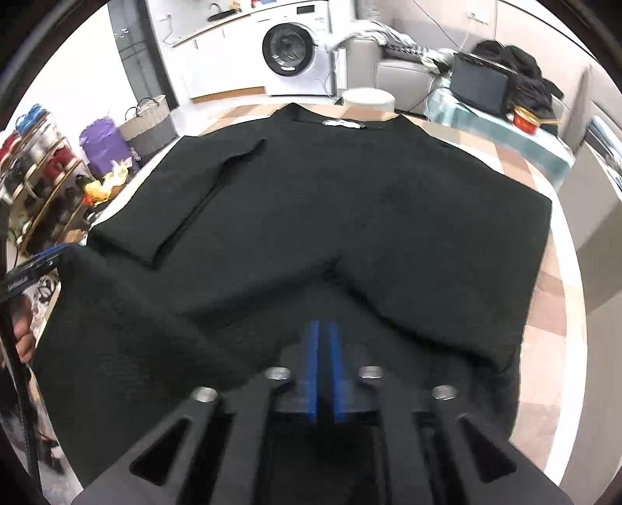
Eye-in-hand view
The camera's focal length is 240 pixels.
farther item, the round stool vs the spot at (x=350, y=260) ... The round stool.
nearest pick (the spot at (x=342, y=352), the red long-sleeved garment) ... Red long-sleeved garment not visible.
